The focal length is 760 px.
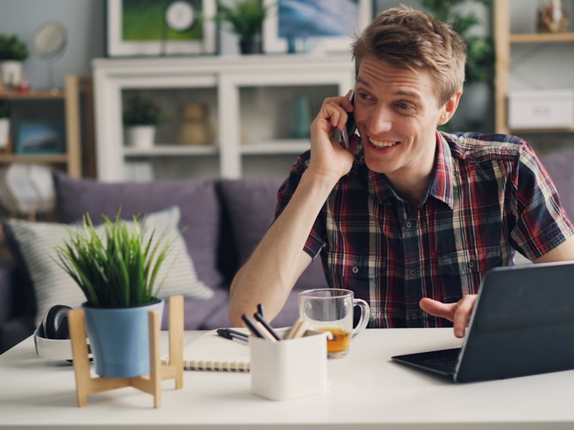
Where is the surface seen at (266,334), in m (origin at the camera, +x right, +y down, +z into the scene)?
(-0.03, 0.15, 0.96)

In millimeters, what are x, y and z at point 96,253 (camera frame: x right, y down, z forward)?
(-234, 47, 950)

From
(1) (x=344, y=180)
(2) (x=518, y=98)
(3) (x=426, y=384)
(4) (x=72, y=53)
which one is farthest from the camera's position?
(4) (x=72, y=53)

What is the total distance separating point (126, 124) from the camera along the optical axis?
380 centimetres

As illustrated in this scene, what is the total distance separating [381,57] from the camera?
1428 mm

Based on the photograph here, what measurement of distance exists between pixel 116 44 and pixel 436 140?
2711 mm

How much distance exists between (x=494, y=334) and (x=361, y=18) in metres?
3.17

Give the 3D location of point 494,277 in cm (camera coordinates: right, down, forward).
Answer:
(25, 7, 90)

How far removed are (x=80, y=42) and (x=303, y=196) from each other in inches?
120

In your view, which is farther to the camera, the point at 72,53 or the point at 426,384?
the point at 72,53

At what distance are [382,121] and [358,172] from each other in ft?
0.63

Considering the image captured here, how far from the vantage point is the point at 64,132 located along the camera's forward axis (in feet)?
13.5

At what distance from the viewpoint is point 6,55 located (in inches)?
155

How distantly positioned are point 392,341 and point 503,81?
2.68 meters

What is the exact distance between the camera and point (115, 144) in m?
3.79

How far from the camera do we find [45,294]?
8.43ft

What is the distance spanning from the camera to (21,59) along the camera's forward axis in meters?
3.95

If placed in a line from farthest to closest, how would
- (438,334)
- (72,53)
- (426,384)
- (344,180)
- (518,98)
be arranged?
(72,53), (518,98), (344,180), (438,334), (426,384)

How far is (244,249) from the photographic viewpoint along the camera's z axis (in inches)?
114

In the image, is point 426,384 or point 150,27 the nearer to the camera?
point 426,384

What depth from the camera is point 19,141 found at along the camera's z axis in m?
4.01

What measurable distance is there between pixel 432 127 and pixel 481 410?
2.48ft

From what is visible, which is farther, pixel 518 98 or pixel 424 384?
pixel 518 98
